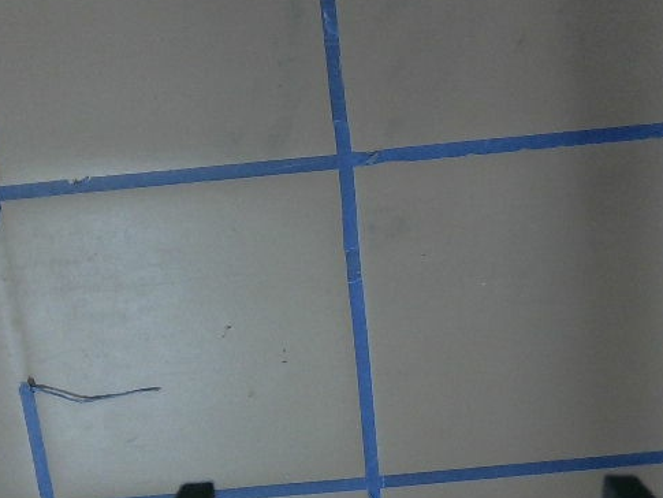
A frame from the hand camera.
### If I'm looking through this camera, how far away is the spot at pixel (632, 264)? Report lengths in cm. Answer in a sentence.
Measured from the camera, the spot at pixel (632, 264) is 44.2 cm away.

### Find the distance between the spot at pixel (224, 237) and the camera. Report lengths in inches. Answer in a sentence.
The camera sees the spot at pixel (224, 237) at a depth of 17.7 in.

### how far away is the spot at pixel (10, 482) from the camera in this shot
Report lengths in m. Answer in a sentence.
From the lens, the spot at pixel (10, 482) is about 0.484 m away.

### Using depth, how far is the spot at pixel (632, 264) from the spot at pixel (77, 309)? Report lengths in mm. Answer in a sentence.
The straight-line distance between the spot at pixel (632, 264) and the spot at pixel (77, 309) is 396 mm.

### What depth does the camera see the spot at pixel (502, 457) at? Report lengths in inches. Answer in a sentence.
Looking through the camera, the spot at pixel (502, 457) is about 18.4 in away.

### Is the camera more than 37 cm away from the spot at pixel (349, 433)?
yes

